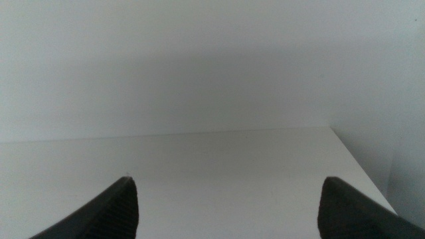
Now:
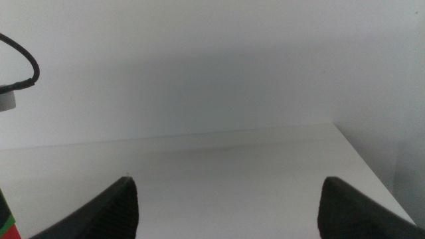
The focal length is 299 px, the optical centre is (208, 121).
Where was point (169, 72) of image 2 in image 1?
[168, 70]
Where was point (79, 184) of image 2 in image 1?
[75, 180]
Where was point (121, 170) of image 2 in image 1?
[118, 167]
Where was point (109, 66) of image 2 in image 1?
[109, 62]
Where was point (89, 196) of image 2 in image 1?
[86, 193]
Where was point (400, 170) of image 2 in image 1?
[394, 175]
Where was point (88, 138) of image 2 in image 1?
[85, 134]
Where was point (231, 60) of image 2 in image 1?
[231, 60]
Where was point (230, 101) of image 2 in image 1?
[228, 102]
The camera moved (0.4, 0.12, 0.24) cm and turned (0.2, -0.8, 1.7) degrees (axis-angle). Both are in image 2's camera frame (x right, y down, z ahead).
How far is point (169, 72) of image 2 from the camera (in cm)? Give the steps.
Match in image 1: (168, 70)
Lens distortion: small
With the camera's turn undone = (168, 70) rotated by (-0.2, 0.8, -1.7) degrees = (171, 72)
Disparity in x = 171 - 169 = 2 px, too small to triangulate
Depth ≈ 61.5 cm
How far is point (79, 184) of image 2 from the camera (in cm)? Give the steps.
Match in image 1: (75, 180)
Lens distortion: small
With the camera's turn undone = (75, 180) rotated by (-0.2, 0.8, -1.7) degrees = (82, 185)
Disparity in x = 82 - 79 = 3 px, too small to triangulate
Depth ≈ 52.8 cm
